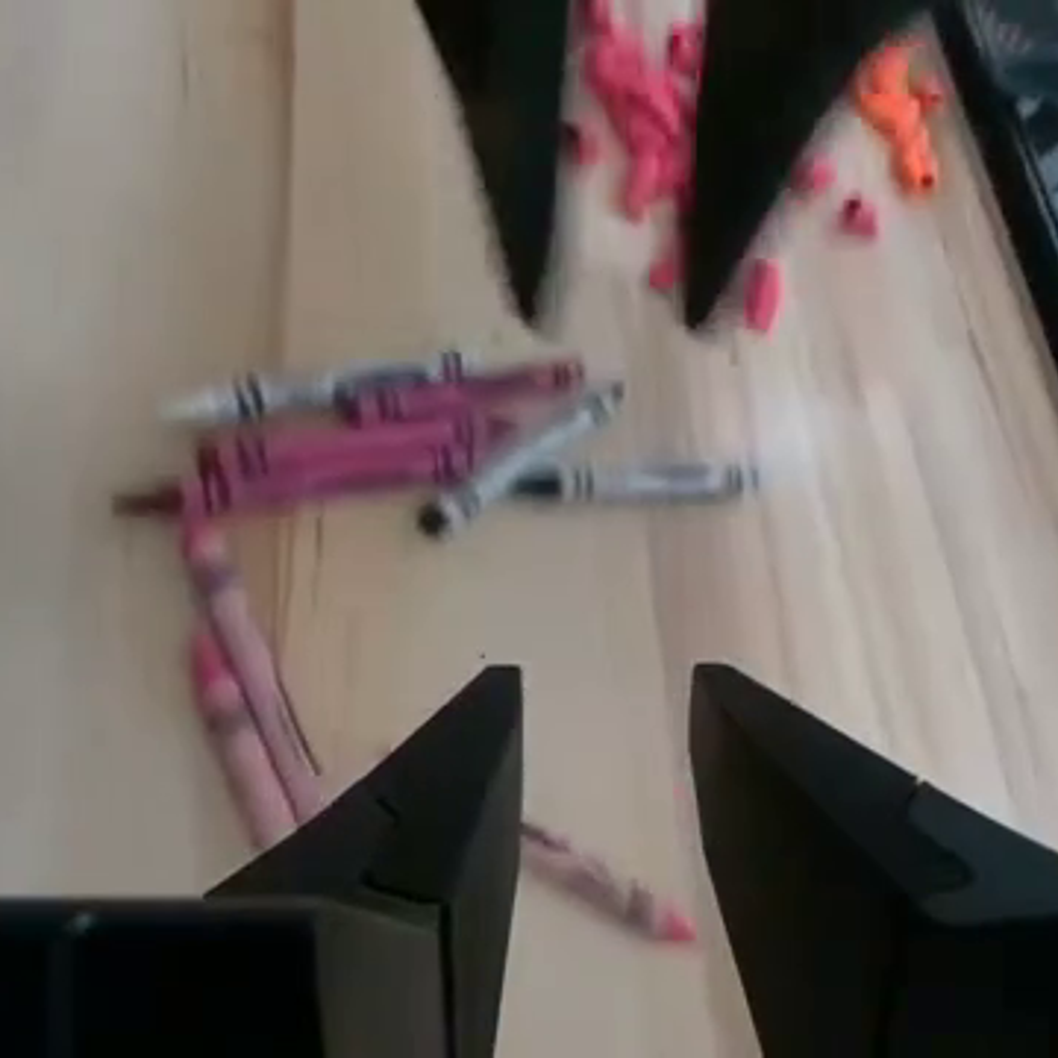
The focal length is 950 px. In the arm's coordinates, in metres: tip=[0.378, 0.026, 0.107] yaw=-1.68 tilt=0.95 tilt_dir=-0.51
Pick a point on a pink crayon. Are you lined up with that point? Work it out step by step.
Pink crayon: pixel (242, 750)
Where the gripper would land, going straight down: (302, 852)
Gap right in the picture ≈ -0.016 m
Gap up in the picture ≈ 0.019 m
Picture right, in the arm's axes = (cos(yaw), sin(yaw)) = (cos(-1.68), sin(-1.68)) = (-0.109, -0.994)
Picture up, in the arm's axes = (-sin(yaw), cos(yaw)) = (0.994, -0.109)
Move = gap right * picture right + gap up * picture up = -0.016 * (-0.109, -0.994) + 0.019 * (0.994, -0.109) = (0.021, 0.014) m
New position = tip + move = (0.378, 0.026) + (0.021, 0.014) = (0.399, 0.040) m
Distance to move = sqrt(0.021^2 + 0.014^2) = 0.025 m
Lined up (within 0.02 m)? 0.025 >= 0.02, so no
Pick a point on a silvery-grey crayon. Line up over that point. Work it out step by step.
Silvery-grey crayon: pixel (586, 412)
Where the gripper would land, going straight down: (302, 852)
Gap right in the picture ≈ 0.071 m
Gap up in the picture ≈ 0.134 m
Picture right, in the arm's axes = (cos(yaw), sin(yaw)) = (cos(-1.68), sin(-1.68)) = (-0.109, -0.994)
Picture up, in the arm's axes = (-sin(yaw), cos(yaw)) = (0.994, -0.109)
Move = gap right * picture right + gap up * picture up = 0.071 * (-0.109, -0.994) + 0.134 * (0.994, -0.109) = (0.125, -0.085) m
New position = tip + move = (0.378, 0.026) + (0.125, -0.085) = (0.503, -0.059) m
Distance to move = sqrt(0.125^2 + (-0.085)^2) = 0.151 m
Lined up already (within 0.02 m)? 0.151 >= 0.02, so no
